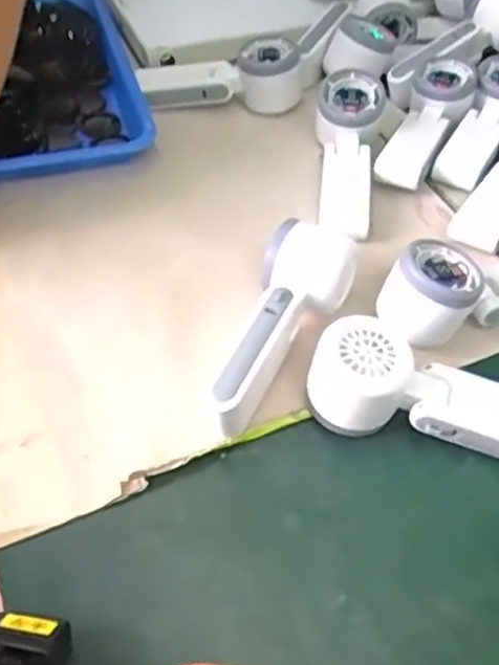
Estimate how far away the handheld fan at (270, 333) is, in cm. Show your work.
Endpoints: (318, 225), (234, 438)
Real size ≈ 14.8 cm
Size in the image = √((318 − 234)² + (438 − 225)²) = 229 px
Focal length ≈ 700 px
Distance from the camera = focal length × real size / size in the image = 700 × 14.8 / 229 = 45.2 cm
